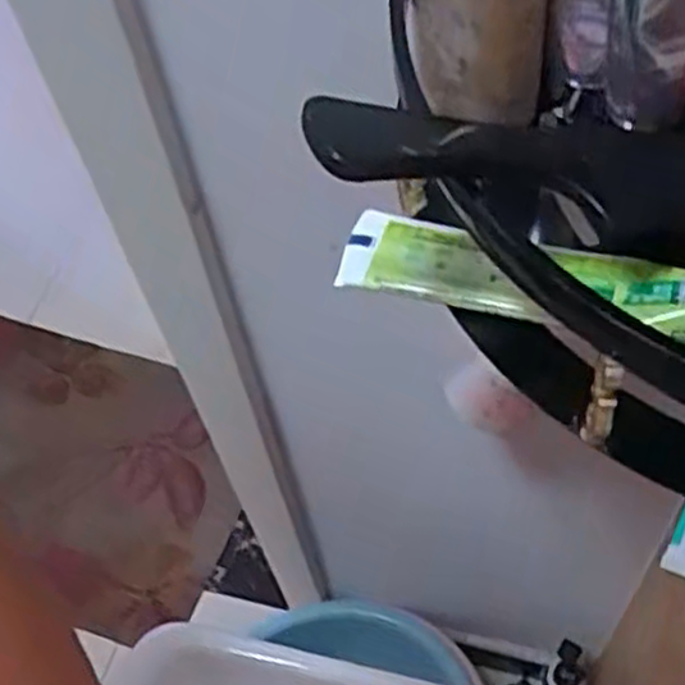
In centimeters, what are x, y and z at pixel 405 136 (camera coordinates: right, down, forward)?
(2.2, -6.5, 30.9)

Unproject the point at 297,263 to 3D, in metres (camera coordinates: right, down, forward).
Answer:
(-0.034, -0.062, 0.796)

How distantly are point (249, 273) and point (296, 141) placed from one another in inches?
6.75

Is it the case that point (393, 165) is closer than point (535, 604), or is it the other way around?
point (393, 165)

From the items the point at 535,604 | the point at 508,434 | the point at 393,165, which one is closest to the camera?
the point at 393,165

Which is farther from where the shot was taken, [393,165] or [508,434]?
[508,434]

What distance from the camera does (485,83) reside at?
397 millimetres

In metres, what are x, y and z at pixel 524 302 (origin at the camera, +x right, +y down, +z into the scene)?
(0.071, -0.015, 0.353)

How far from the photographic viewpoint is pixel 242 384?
0.740 m

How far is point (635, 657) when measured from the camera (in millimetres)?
936

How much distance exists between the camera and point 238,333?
2.277 ft

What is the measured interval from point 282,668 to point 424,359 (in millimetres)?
419

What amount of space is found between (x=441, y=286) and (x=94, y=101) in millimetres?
271

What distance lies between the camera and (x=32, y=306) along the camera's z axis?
1786 mm

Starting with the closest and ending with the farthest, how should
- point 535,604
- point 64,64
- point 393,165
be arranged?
point 393,165 < point 64,64 < point 535,604

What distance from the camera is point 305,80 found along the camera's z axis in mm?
628

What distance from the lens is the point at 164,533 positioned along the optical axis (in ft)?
4.431

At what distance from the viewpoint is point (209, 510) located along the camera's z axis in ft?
4.450

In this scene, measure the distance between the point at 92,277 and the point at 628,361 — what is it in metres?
1.584

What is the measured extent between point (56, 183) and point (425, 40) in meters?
1.518

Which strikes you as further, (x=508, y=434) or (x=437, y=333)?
(x=437, y=333)

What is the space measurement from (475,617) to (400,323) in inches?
17.34

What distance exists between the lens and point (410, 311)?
2.524 ft
